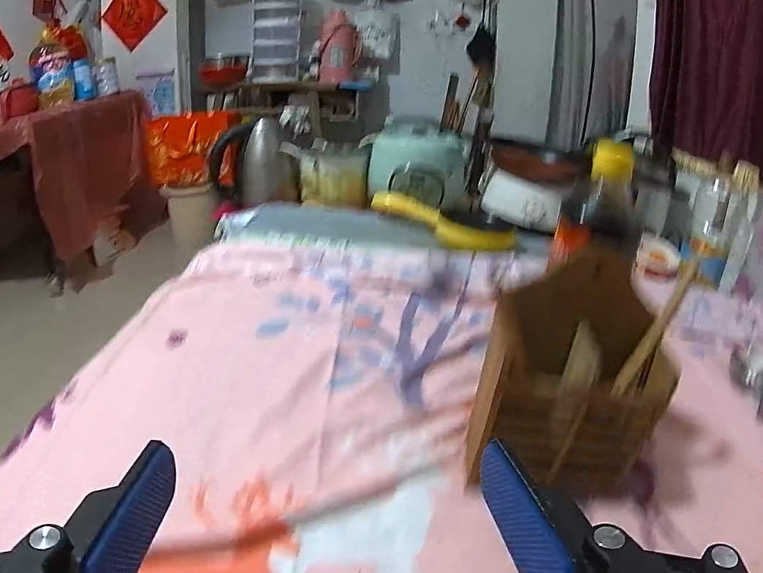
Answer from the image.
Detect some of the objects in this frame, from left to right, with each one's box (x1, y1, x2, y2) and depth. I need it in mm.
- silver electric kettle: [208, 118, 299, 207], 985 mm
- pink thermos: [319, 10, 362, 84], 1825 mm
- brown utensil holder: [466, 251, 679, 493], 302 mm
- bottle with yellow cap: [550, 138, 642, 265], 298 mm
- wooden chopstick: [612, 258, 699, 396], 294 mm

